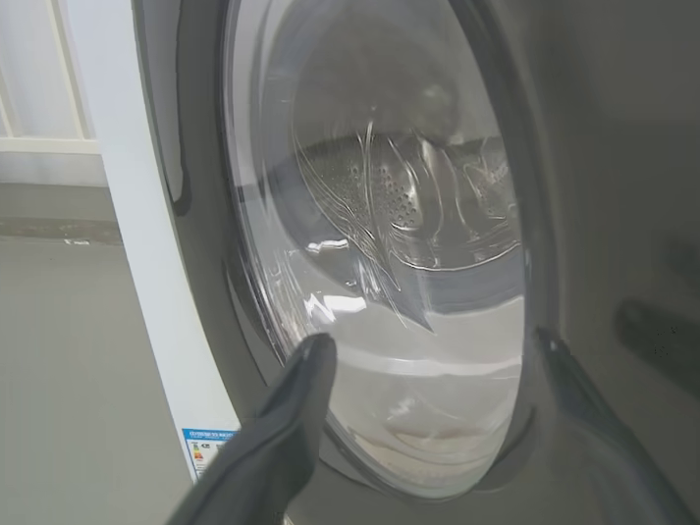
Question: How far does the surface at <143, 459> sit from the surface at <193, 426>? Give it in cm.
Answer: 17.8 centimeters

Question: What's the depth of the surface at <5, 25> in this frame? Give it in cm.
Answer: 119.3 centimeters

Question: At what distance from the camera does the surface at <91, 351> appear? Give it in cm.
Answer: 95.7 centimeters

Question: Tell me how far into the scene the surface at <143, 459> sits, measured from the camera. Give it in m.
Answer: 0.729 meters

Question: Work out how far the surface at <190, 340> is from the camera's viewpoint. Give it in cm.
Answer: 54.3 centimeters

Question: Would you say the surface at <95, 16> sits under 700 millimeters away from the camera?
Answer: Yep

